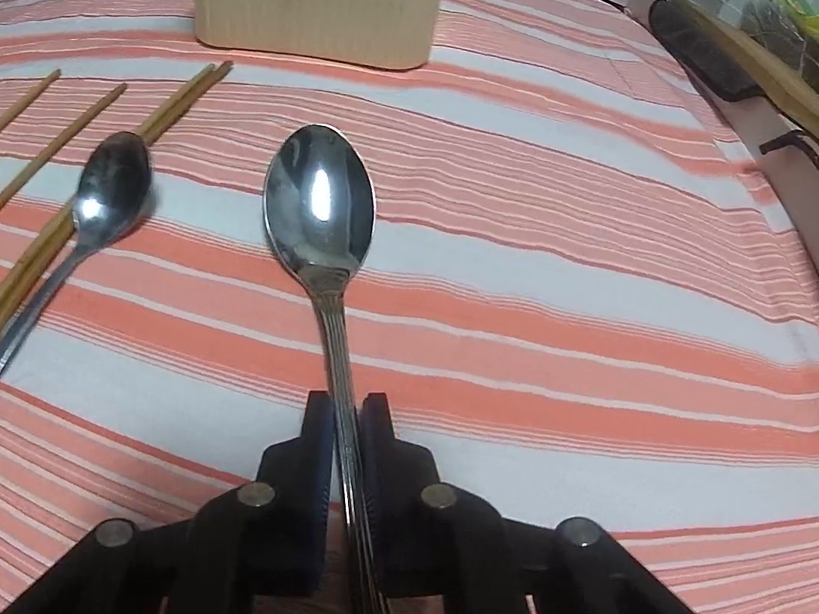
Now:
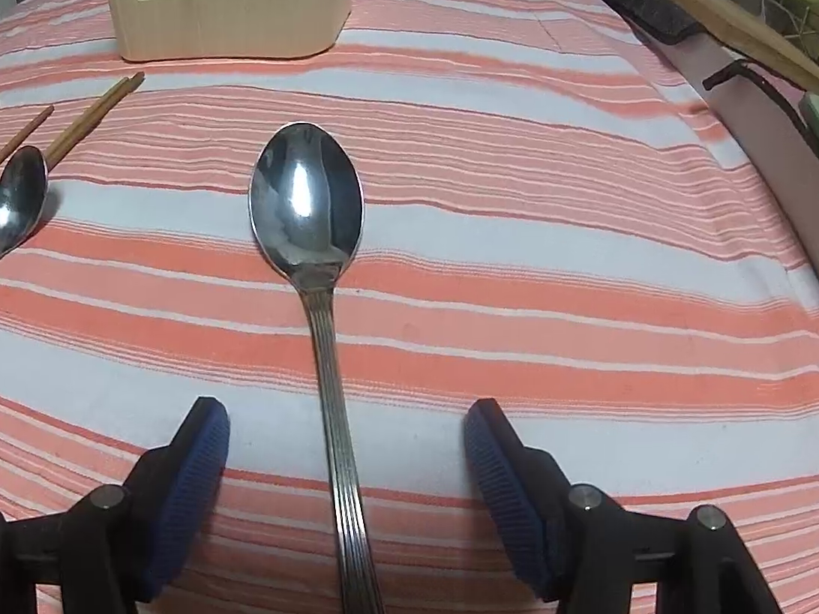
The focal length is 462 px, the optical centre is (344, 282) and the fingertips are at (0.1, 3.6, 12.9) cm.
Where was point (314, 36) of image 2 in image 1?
[413, 50]
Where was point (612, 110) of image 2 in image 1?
[684, 166]
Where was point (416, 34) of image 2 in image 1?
[504, 62]
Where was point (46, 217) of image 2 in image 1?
[145, 216]
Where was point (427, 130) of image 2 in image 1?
[534, 170]
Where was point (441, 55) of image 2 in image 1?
[532, 89]
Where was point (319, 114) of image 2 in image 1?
[432, 138]
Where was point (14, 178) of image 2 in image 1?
[108, 166]
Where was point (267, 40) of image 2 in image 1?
[365, 47]
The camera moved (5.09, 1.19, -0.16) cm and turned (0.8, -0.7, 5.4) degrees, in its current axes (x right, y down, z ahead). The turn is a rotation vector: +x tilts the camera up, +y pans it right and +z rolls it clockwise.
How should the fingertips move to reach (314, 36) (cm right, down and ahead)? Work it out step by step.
In image 1: (413, 50)
Lens distortion: too large to triangulate
Estimated depth ~ 25.7 cm
Right of the camera ~ -1.8 cm
Down from the camera ~ -15.2 cm
Offset = (right, down, depth) - fingertips = (-1.8, -15.2, 25.7) - (0.1, 3.6, 12.9) = (-1.9, -18.8, 12.8) cm
Would closing now pinch that exact spot? no
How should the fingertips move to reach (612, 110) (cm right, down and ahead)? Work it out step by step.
In image 1: (684, 166)
Lens distortion: too large to triangulate
Estimated depth ~ 22.9 cm
Right of the camera ~ 16.1 cm
Down from the camera ~ -10.3 cm
Offset = (right, down, depth) - fingertips = (16.1, -10.3, 22.9) - (0.1, 3.6, 12.9) = (16.0, -13.9, 10.0) cm
Would closing now pinch that exact spot? no
